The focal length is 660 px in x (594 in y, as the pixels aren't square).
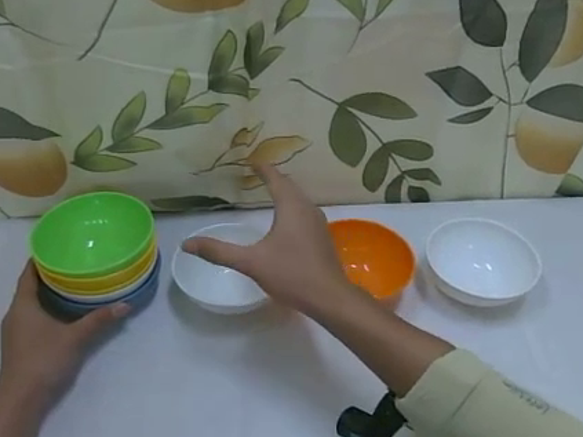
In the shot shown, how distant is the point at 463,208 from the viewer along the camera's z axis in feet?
2.58

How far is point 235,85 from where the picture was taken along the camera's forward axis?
60.9 centimetres

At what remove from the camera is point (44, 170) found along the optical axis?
65.0 centimetres

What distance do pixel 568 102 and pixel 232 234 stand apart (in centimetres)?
38.1

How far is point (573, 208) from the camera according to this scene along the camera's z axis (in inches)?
31.20

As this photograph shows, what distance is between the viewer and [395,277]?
0.67 meters

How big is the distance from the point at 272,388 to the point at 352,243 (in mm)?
180

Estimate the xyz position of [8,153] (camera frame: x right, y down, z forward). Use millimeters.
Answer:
(-278, -71, 641)

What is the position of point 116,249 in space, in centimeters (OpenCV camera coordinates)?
(-16.4, 3.2, 61.6)

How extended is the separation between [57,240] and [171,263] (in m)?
0.11

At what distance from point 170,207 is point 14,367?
257mm

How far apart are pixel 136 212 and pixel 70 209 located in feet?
0.20

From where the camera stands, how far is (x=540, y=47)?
643 millimetres

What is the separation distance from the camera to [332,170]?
71.9cm

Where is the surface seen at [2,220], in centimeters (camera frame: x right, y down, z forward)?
(-32.8, 0.3, 74.3)

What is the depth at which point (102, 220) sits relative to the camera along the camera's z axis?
621 mm

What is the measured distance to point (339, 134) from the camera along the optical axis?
0.68 m
